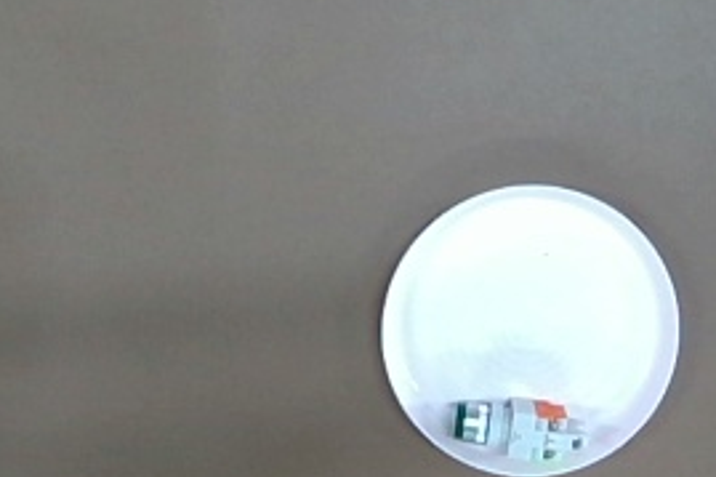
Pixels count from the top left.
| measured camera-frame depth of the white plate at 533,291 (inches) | 26 |
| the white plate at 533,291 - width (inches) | 7 |
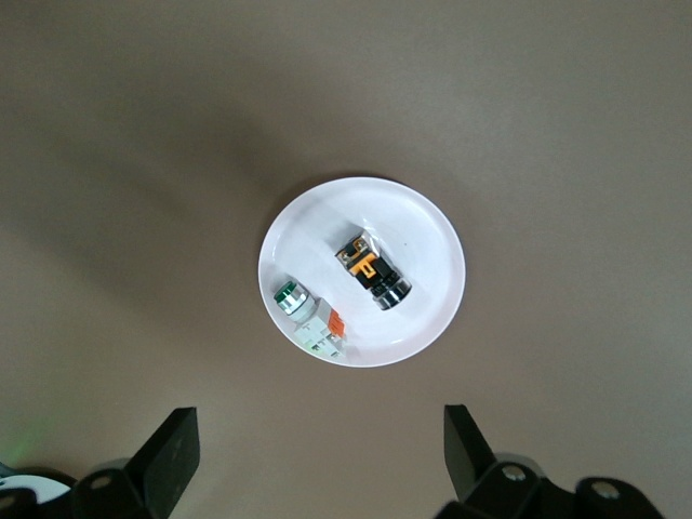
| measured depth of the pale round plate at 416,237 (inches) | 15 |
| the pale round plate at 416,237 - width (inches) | 7 |
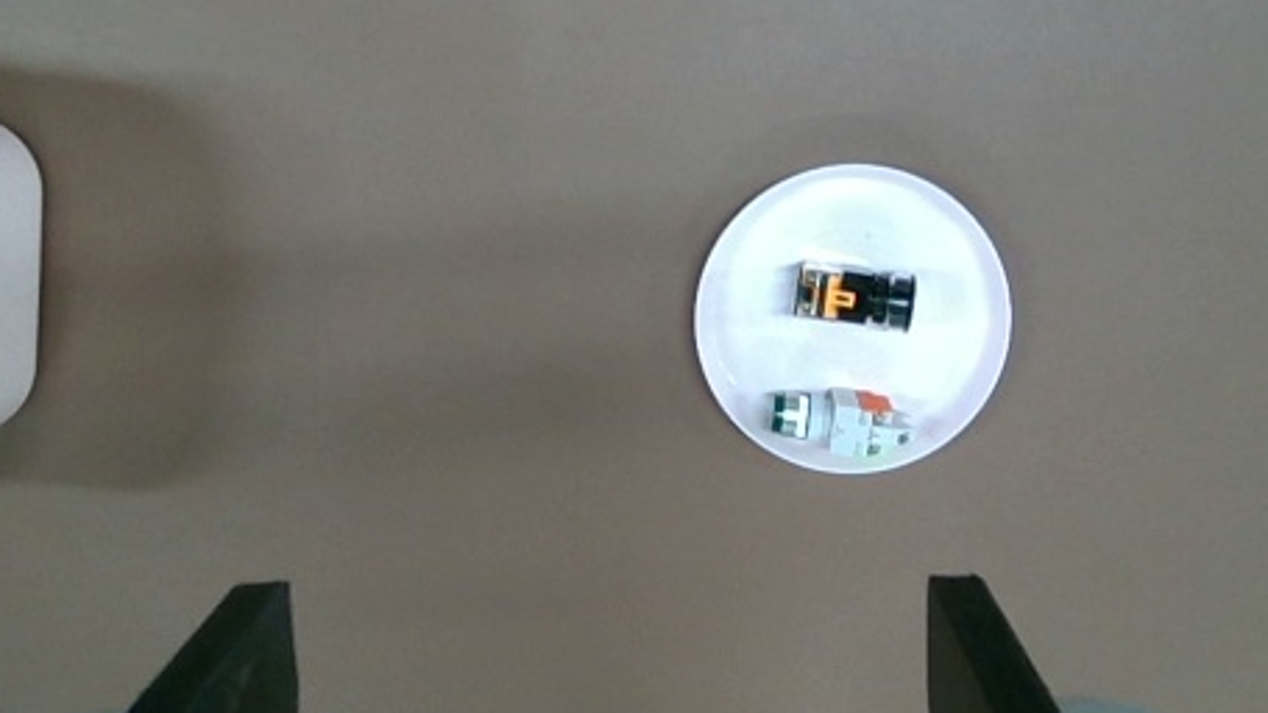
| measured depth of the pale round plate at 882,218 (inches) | 25 |
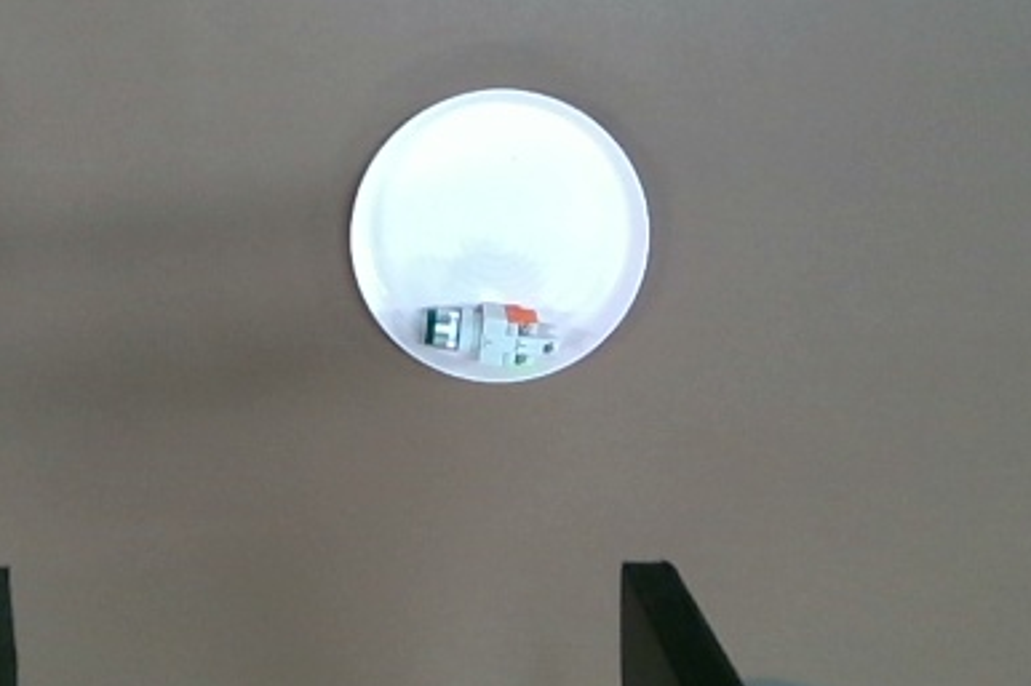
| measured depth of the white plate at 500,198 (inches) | 26 |
